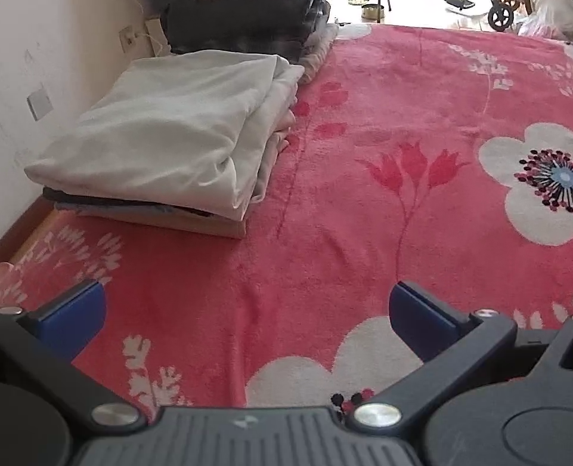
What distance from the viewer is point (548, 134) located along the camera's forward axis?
56.2 centimetres

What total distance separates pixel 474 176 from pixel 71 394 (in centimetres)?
53.6

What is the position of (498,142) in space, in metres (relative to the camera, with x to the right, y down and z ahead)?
(0.295, -0.116, 0.560)

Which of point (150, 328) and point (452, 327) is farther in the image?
point (150, 328)

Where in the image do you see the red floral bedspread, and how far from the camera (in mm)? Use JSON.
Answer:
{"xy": [405, 123], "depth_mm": 615}

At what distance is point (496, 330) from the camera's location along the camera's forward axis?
8.6 cm

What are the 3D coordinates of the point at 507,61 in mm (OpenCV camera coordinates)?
(419, -304, 714)

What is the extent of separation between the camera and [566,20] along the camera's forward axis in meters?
1.507

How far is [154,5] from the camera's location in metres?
1.535

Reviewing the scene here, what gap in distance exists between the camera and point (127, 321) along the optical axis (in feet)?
1.351

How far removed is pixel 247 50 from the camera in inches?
27.13

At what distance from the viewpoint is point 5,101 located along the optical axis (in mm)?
1061

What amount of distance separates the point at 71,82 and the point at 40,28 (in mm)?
221

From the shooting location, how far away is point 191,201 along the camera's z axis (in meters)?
0.404

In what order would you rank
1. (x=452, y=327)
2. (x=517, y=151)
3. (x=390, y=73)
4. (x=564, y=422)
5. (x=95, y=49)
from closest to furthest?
1. (x=564, y=422)
2. (x=452, y=327)
3. (x=517, y=151)
4. (x=390, y=73)
5. (x=95, y=49)

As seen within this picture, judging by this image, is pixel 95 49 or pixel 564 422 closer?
pixel 564 422

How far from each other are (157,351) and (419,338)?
31.8 centimetres

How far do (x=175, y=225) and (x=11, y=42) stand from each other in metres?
1.015
